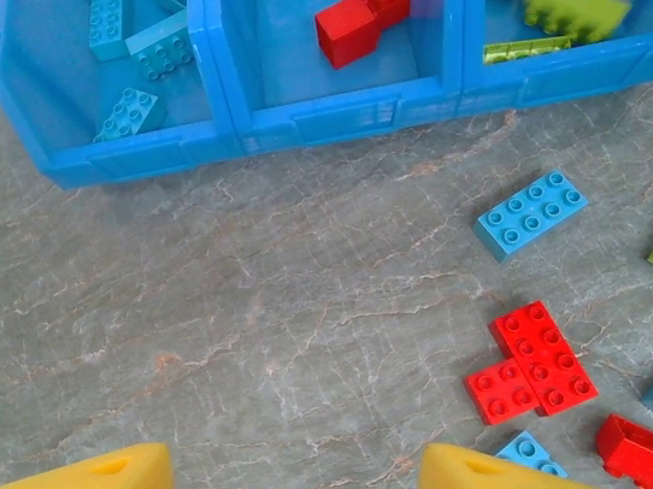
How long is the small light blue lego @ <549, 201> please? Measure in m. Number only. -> 0.067
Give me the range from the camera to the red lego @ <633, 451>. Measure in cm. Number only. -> 24.9
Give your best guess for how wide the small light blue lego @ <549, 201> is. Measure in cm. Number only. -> 3.1
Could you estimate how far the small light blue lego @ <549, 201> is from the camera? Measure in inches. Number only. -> 12.2
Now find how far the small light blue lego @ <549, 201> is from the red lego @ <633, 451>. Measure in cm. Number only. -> 15.7
